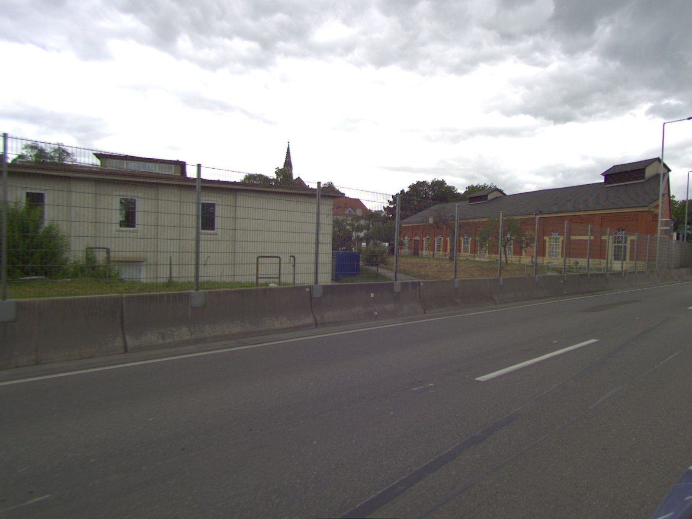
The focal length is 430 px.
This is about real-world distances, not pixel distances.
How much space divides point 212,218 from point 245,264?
9.25 feet

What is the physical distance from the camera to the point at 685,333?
328 inches

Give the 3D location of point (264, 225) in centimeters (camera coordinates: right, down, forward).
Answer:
(-432, -174, 2307)

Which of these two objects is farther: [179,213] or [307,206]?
[307,206]

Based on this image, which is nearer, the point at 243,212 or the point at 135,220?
the point at 135,220

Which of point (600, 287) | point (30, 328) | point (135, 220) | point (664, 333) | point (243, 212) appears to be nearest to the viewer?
point (30, 328)

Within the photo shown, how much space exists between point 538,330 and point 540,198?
42451mm

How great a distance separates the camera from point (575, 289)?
17259 mm

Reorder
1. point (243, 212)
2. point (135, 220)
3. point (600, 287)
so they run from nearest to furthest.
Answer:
point (600, 287) < point (135, 220) < point (243, 212)

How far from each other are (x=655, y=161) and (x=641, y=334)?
125ft

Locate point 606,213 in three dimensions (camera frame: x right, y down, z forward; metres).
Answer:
(21.90, -3.74, 35.50)

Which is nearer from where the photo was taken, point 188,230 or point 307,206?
point 188,230

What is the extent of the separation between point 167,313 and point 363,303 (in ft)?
14.1

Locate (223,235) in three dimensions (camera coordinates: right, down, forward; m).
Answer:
(-6.34, -1.19, 22.45)

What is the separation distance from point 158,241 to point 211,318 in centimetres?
1566

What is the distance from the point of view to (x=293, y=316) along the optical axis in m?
8.45

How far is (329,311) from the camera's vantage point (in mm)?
9046

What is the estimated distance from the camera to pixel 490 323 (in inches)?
367

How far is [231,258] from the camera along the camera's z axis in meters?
22.7

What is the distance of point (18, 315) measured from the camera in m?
5.72

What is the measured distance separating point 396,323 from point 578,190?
4193cm

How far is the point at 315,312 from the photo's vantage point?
8.81 m

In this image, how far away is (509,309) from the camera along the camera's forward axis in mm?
11761
